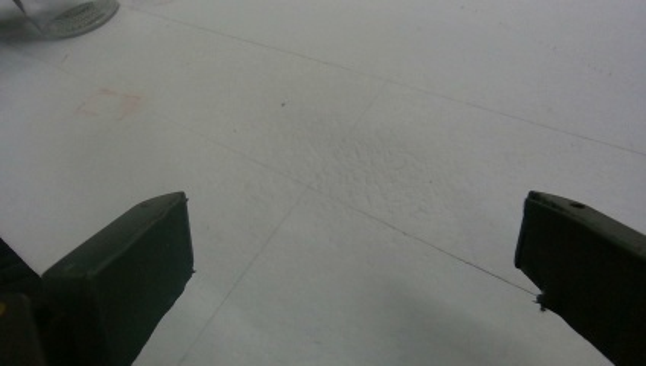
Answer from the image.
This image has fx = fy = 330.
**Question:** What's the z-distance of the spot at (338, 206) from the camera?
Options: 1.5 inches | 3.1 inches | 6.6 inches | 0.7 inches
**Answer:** 6.6 inches

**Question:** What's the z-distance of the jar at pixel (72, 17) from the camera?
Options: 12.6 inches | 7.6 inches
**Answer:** 12.6 inches

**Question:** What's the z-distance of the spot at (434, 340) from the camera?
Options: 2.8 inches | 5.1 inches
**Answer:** 5.1 inches

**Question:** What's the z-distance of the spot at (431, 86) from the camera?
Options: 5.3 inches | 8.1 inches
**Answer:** 8.1 inches

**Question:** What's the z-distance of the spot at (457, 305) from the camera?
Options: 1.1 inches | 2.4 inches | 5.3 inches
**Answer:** 5.3 inches

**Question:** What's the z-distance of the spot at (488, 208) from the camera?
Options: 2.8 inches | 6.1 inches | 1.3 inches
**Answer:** 6.1 inches

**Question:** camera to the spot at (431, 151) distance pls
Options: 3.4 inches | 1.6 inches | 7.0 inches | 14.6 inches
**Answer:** 7.0 inches

